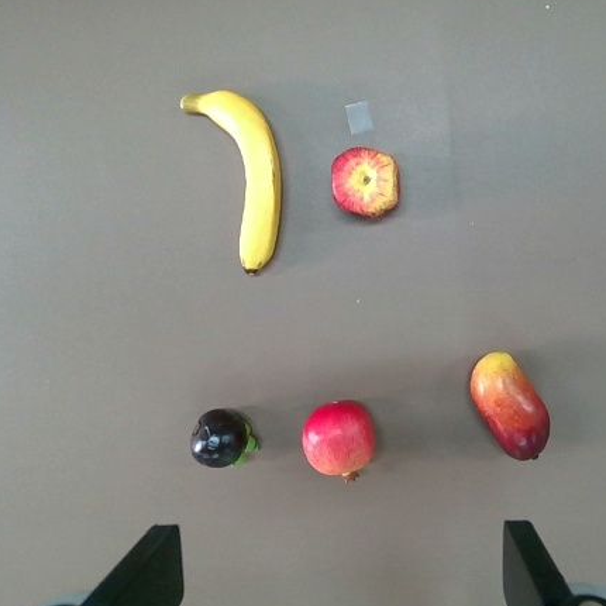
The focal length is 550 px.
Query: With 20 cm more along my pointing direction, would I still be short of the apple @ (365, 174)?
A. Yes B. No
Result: A
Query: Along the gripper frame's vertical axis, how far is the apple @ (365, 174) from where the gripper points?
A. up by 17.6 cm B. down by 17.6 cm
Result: A
